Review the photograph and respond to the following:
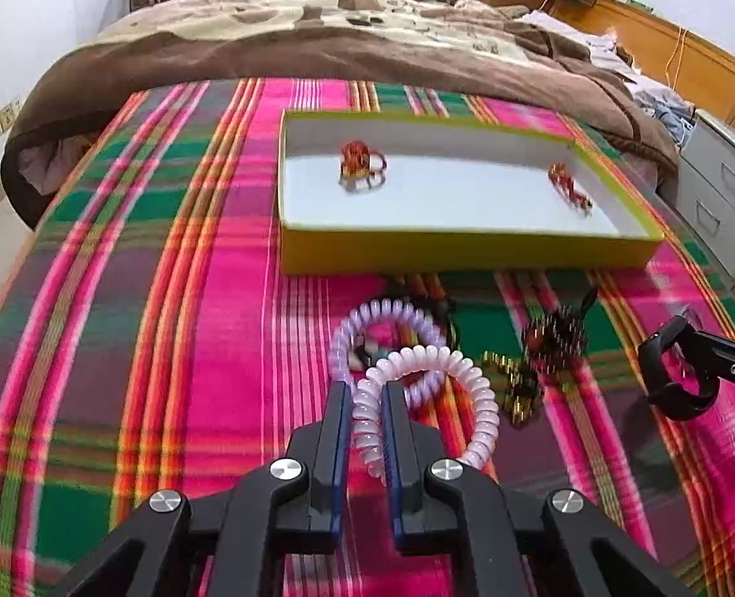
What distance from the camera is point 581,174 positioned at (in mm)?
326

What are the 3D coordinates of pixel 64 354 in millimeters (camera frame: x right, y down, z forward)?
(-152, 29, 153)

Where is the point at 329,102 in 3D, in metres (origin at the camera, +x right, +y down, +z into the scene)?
(-0.039, -0.203, 0.370)

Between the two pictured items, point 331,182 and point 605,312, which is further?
point 331,182

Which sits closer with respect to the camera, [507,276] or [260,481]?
[260,481]

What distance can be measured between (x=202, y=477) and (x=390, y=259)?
5.57 inches

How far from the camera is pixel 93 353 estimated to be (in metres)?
0.158

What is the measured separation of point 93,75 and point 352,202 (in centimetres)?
69.2

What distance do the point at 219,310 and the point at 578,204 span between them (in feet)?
0.960

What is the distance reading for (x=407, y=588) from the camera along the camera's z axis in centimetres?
11.5

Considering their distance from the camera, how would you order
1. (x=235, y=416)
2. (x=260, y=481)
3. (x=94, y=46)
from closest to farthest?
(x=260, y=481), (x=235, y=416), (x=94, y=46)

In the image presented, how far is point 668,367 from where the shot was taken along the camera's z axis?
0.649ft

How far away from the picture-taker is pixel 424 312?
0.203m

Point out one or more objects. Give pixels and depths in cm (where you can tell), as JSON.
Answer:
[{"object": "lilac spiral tie", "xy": [394, 315]}, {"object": "brown blanket", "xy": [348, 41], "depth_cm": 73.9}, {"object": "black band", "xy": [662, 381]}, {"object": "yellow-rimmed white tray", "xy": [462, 247], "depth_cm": 20.9}, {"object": "pale pink spiral hair tie", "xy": [484, 407]}]

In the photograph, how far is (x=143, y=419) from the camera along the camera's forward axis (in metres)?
0.143

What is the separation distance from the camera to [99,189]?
0.236m

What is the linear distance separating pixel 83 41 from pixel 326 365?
2273 millimetres

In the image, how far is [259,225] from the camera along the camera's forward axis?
0.231 m
